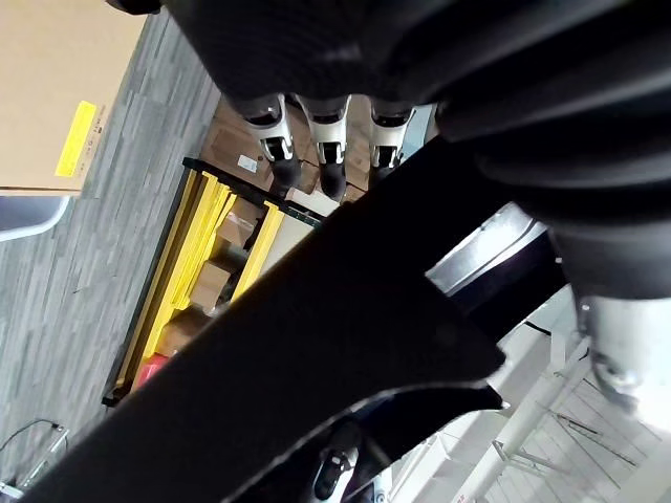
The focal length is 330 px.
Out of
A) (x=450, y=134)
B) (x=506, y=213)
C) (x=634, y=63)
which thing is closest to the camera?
(x=634, y=63)

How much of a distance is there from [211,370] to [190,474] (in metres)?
0.027

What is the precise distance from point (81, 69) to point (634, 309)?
23.07 inches

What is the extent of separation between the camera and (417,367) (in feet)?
0.311

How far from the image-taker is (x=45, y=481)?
92mm

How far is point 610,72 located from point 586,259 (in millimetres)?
36

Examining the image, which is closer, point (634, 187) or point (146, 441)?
point (634, 187)

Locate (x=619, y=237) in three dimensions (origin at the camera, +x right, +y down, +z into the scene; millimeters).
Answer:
(51, -6, 61)

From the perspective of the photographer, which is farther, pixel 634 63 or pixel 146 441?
pixel 146 441

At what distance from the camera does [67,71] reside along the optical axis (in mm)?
394

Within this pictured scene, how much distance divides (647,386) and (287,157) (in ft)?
0.538

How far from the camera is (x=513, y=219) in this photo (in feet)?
0.388

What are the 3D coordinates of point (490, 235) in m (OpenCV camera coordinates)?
(0.055, -0.013, 0.123)

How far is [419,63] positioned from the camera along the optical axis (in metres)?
0.070

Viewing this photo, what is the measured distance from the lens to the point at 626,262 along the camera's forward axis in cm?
6.5

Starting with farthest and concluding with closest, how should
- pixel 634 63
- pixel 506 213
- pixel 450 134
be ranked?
pixel 506 213 > pixel 450 134 > pixel 634 63

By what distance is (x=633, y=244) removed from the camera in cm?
6.0

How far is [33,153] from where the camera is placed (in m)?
0.380

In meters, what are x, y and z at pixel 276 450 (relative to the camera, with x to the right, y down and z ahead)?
(-0.018, 0.047, 0.087)

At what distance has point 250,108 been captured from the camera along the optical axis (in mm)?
116

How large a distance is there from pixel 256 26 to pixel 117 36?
53.9cm

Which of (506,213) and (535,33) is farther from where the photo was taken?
(506,213)
